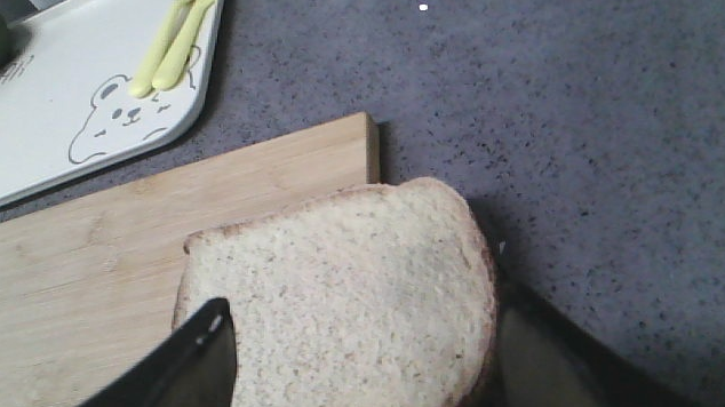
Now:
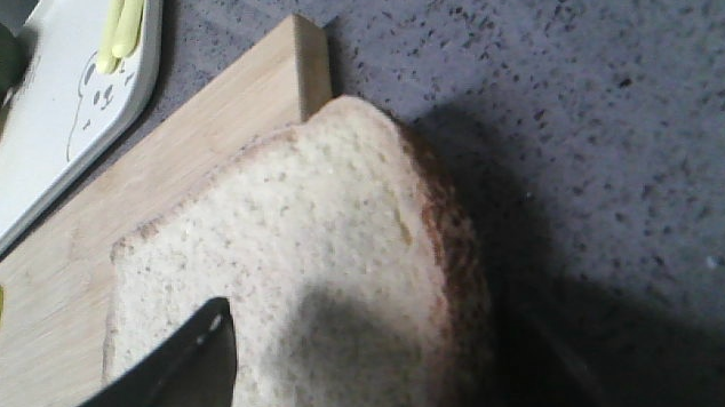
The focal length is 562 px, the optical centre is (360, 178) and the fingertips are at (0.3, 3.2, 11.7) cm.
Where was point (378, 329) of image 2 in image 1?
[444, 312]
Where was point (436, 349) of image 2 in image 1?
[486, 324]
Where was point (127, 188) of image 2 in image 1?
[173, 196]
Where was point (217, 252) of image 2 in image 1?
[309, 253]
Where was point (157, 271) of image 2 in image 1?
[241, 260]
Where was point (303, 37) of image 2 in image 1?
[370, 129]
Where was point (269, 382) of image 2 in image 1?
[353, 338]
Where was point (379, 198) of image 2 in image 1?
[450, 239]
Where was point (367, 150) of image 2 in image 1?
[443, 211]
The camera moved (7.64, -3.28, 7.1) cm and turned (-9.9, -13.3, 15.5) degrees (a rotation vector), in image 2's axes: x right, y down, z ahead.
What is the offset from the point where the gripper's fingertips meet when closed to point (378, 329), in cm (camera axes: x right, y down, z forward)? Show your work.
In image 1: (444, 312)
Lens distortion: small
Corrected for the turn = (444, 312) rotated by (9.9, 13.3, -15.5) degrees = (602, 172)
Disparity in x = 602 - 378 = 224 px
Pixels from centre = 602 - 360 = 242 px
Depth = (focal length · move right - pixels from centre · move ahead) / disparity = (562 · 7.64 - 242 · 7.1) / 224 = (4293.68 - 1718.2) / 224 = 2575.48 / 224 = 11.5 cm
Right of the camera = (x - centre x) · depth / focal length = (378 - 360) · 11.5 / 562 = 0.4 cm
Down from the camera = (y - centre y) · depth / focal length = (329 - 178) · 11.5 / 562 = 3.1 cm
From the fingertips = (right, down, depth) - fingertips = (0.4, 3.1, 11.5) - (0.3, 3.2, 11.7) = (0.1, -0.1, -0.2) cm
Between the fingers? yes
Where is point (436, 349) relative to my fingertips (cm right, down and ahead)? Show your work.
In image 1: (486, 324)
Lens distortion: small
Corrected for the turn = (486, 324) rotated by (9.9, 13.3, -15.5) degrees = (651, 174)
Disparity in x = 651 - 436 = 215 px
Pixels from centre = 651 - 360 = 291 px
Depth = (focal length · move right - pixels from centre · move ahead) / disparity = (562 · 7.64 - 291 · 7.1) / 215 = (4293.68 - 2066.1) / 215 = 2227.58 / 215 = 10.4 cm
Right of the camera = (x - centre x) · depth / focal length = (436 - 360) · 10.4 / 562 = 1.4 cm
Down from the camera = (y - centre y) · depth / focal length = (349 - 178) · 10.4 / 562 = 3.2 cm
From the fingertips = (right, down, depth) - fingertips = (1.4, 3.2, 10.4) - (0.3, 3.2, 11.7) = (1.1, 0.0, -1.3) cm
Between the fingers? yes
